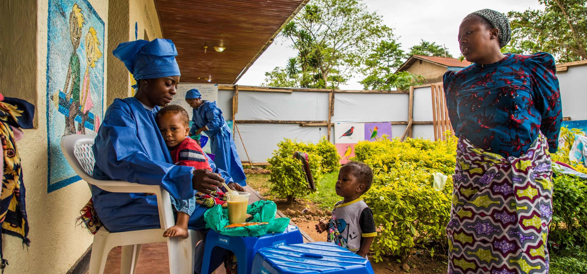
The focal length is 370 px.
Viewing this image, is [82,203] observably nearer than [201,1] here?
Yes

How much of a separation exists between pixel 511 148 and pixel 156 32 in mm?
6399

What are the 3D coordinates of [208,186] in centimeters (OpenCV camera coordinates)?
(-40, 23, 175)

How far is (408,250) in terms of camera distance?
339 cm

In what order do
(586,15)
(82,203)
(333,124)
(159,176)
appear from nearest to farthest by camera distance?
(159,176), (82,203), (333,124), (586,15)

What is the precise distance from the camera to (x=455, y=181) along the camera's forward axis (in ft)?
6.95

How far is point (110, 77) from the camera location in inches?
163

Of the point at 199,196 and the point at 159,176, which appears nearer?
the point at 159,176

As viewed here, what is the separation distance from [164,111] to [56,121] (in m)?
0.65

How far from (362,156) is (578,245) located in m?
5.29

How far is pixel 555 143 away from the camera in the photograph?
1979mm

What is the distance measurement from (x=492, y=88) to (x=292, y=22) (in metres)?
24.3

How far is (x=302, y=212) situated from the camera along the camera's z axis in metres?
5.78

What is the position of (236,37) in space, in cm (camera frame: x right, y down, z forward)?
(-126, -221, 820)

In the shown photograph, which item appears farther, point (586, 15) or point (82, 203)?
point (586, 15)

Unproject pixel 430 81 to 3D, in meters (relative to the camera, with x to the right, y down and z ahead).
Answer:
(9.12, -3.73, 24.84)

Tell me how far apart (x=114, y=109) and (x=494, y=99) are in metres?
1.95

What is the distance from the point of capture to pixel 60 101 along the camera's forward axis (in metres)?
2.23

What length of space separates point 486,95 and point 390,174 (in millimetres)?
1777

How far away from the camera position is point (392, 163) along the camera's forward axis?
523 cm

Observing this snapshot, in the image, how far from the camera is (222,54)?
10.2 metres

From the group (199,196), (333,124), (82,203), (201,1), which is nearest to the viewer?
(199,196)

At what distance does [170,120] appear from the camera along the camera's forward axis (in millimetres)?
2119
